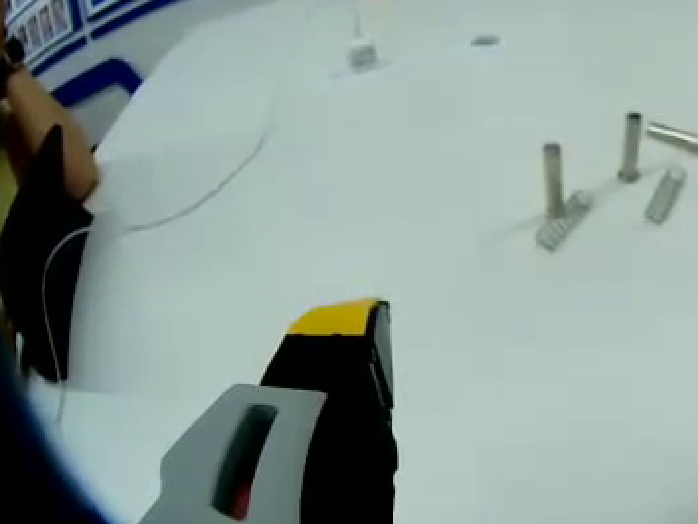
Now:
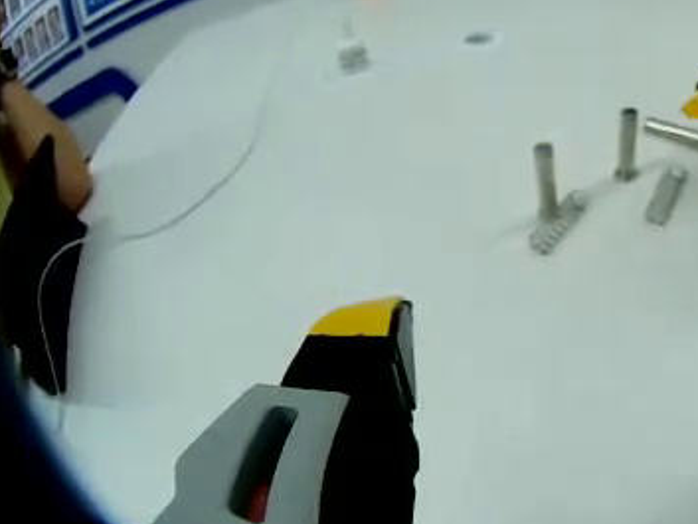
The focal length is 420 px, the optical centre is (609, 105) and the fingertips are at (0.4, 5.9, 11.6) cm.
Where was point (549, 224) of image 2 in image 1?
[555, 221]
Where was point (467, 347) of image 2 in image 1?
[473, 338]
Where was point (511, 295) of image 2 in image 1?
[517, 289]
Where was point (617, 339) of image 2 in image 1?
[619, 332]
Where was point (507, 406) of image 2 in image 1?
[511, 395]
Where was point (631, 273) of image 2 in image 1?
[633, 270]
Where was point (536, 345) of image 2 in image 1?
[541, 336]
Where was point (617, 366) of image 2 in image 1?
[619, 358]
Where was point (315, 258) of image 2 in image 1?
[323, 252]
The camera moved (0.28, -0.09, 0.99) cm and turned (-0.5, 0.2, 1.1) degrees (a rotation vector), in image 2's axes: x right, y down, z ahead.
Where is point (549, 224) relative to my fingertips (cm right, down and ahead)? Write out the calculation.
Same point in image 1: (555, 221)
Lens distortion: small
With the camera's turn undone = (555, 221) rotated by (0.5, -0.2, -1.1) degrees = (556, 218)
Parallax in x = 556 − 549 = 7 px, too small to triangulate
Depth ≈ 27.4 cm
Right of the camera ≈ -4.0 cm
Down from the camera ≈ 8.0 cm
From the fingertips = (right, down, depth) − fingertips = (-4.0, 8.0, 27.4) − (0.4, 5.9, 11.6) = (-4.4, 2.1, 15.8) cm
Between the fingers? no
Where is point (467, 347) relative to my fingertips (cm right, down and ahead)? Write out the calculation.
Same point in image 1: (473, 338)
Lens distortion: too large to triangulate
Depth ≈ 19.1 cm
Right of the camera ≈ -7.7 cm
Down from the camera ≈ 13.1 cm
From the fingertips = (right, down, depth) − fingertips = (-7.7, 13.1, 19.1) − (0.4, 5.9, 11.6) = (-8.1, 7.2, 7.5) cm
Between the fingers? no
